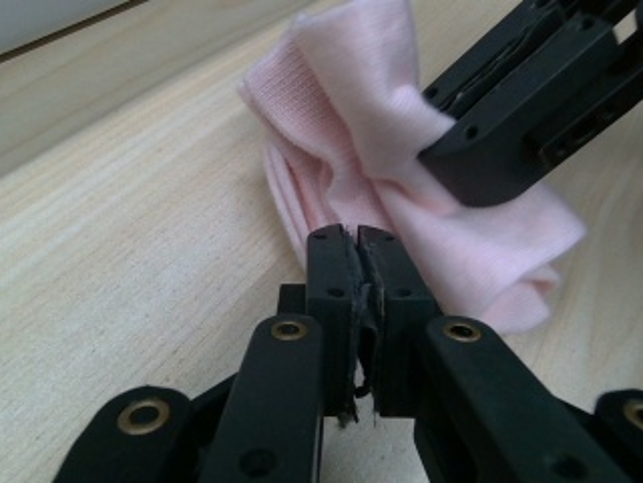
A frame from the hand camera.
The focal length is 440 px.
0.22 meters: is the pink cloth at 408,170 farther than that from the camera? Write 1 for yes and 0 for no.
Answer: 0
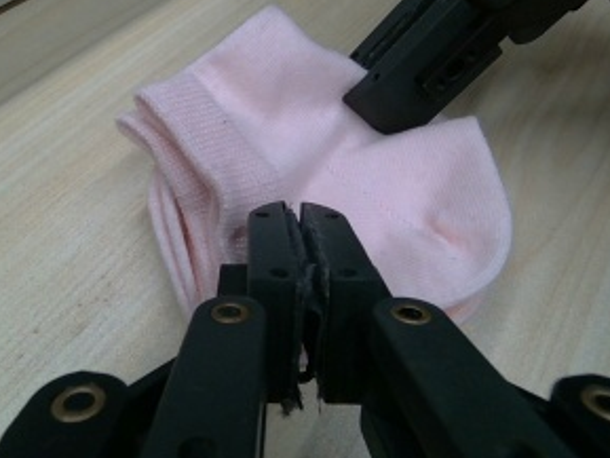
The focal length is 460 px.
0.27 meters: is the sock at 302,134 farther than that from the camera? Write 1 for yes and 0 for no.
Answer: 0
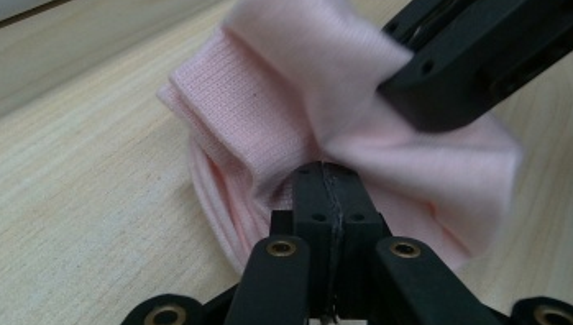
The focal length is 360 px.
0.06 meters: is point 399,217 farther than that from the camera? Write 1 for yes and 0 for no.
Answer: 1
